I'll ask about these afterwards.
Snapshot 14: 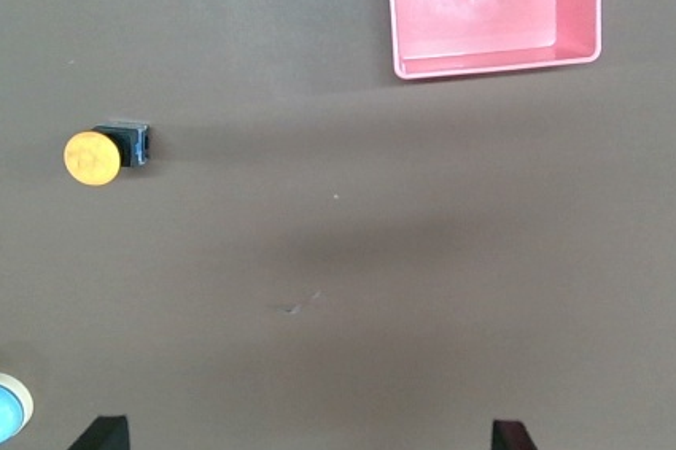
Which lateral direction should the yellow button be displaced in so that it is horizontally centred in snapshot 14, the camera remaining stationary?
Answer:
right
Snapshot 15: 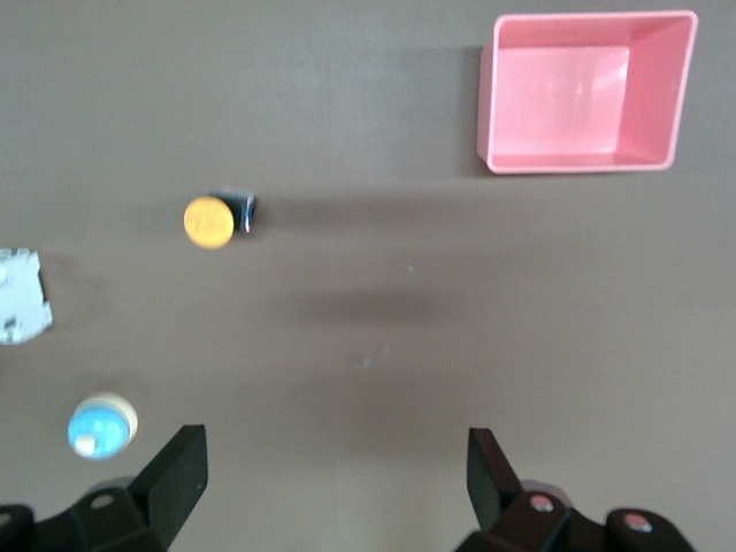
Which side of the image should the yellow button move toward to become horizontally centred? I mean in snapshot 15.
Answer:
right
